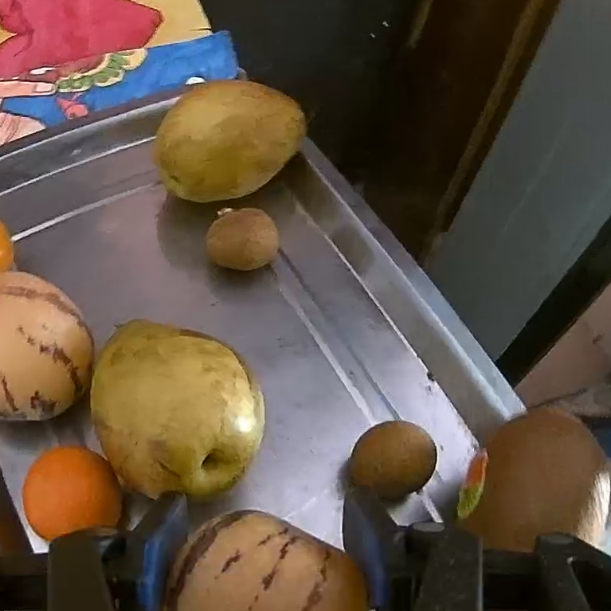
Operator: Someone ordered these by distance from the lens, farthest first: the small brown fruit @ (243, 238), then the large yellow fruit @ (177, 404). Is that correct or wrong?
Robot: correct
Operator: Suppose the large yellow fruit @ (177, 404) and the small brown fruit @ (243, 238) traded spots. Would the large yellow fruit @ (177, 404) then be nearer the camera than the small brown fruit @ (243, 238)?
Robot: no
